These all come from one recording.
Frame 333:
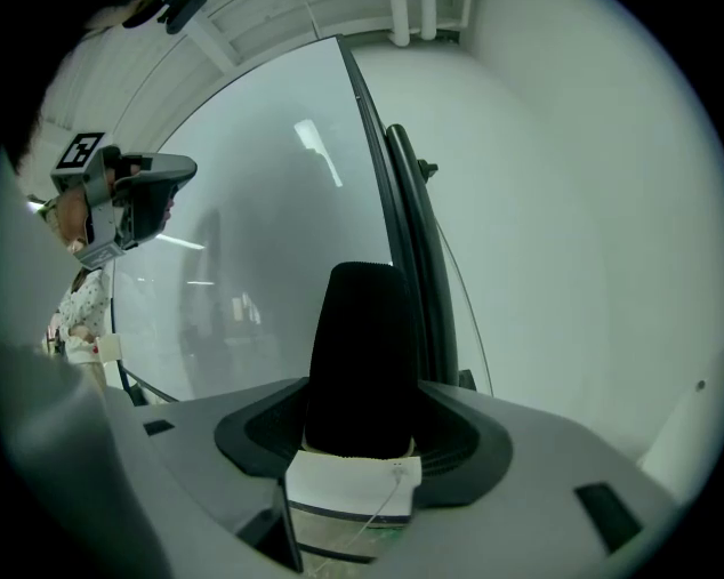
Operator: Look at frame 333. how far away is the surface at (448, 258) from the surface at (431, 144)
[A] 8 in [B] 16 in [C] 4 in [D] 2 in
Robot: [B]
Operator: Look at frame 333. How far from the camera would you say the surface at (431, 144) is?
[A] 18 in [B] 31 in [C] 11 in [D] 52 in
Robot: [A]
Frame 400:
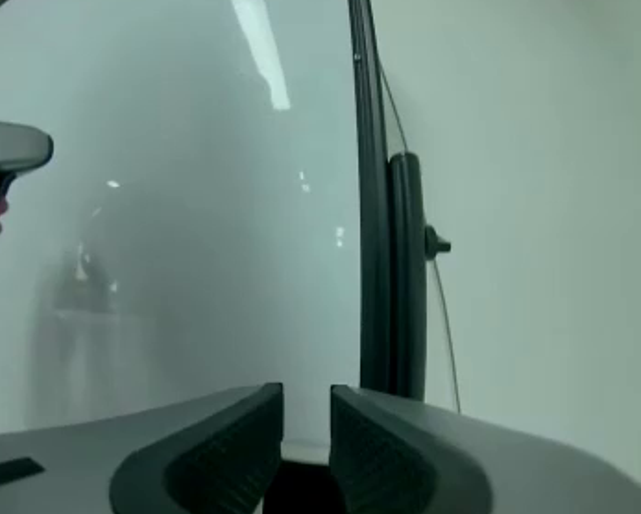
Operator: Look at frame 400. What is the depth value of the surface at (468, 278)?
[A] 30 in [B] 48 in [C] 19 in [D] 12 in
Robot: [C]
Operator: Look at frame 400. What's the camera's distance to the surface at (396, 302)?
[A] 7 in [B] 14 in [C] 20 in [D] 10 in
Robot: [A]
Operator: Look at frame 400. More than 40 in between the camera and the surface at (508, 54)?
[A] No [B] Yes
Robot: [A]
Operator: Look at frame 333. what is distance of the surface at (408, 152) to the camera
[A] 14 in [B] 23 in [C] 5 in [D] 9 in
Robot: [C]
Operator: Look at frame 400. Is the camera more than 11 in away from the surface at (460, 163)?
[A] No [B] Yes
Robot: [B]
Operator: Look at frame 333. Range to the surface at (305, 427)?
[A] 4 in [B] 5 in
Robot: [A]
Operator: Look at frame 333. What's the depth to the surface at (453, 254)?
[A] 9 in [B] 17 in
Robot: [B]
